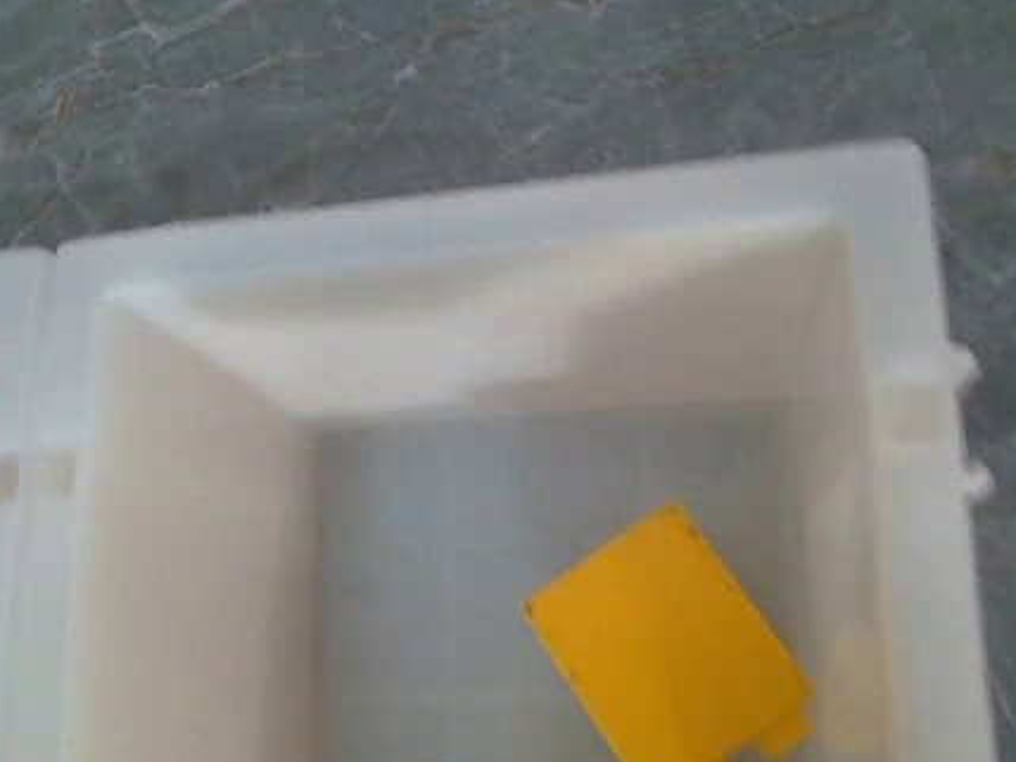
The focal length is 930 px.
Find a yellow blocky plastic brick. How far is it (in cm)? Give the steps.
Position in the image: (680, 670)
Edges: (598, 549), (733, 750)
Apparent size = sqrt((733 - 598)**2 + (750 - 549)**2) = 242 px
Physical size ~ 3.8 cm
Depth = focal length * physical size / apparent size = 930 * 3.8 / 242 = 14.6 cm
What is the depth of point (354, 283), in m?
0.127
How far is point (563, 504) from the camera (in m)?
0.189
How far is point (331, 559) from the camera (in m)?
0.196
